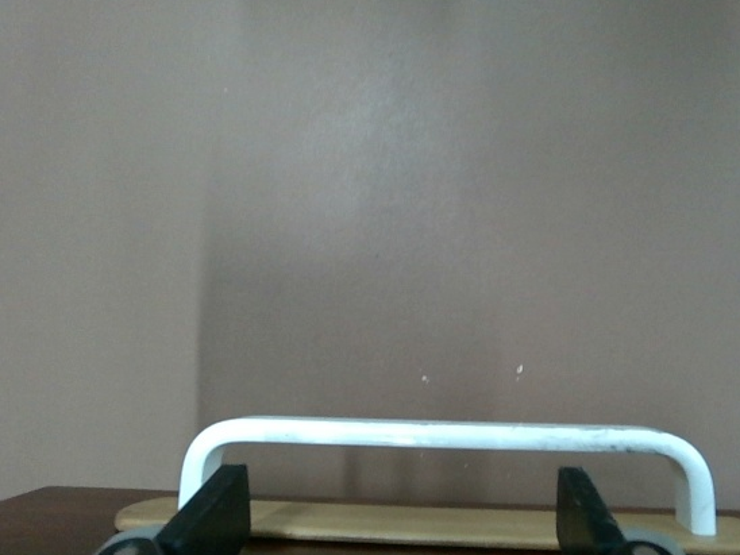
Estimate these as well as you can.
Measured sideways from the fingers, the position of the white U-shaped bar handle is 9.6 centimetres to the right.
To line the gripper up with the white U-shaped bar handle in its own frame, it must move 0.7 centimetres down.
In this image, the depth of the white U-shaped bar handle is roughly 17.6 centimetres.
